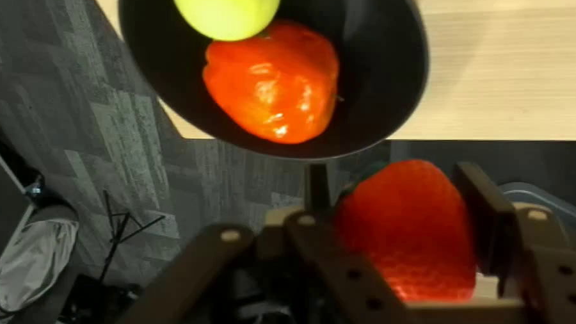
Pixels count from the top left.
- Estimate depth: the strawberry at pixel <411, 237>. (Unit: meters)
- It's roughly 0.133 m from the lens.
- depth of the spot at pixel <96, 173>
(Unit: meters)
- The camera is 2.225 m from the spot at pixel <96, 173>.
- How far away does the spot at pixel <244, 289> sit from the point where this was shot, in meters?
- Maybe 0.117 m.
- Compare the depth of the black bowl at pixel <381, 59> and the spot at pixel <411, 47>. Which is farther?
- The black bowl at pixel <381, 59>, it's more distant.
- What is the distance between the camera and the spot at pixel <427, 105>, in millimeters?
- I'd say 355 mm.
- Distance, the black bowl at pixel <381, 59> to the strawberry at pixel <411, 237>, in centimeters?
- That's roughly 19.8 cm.
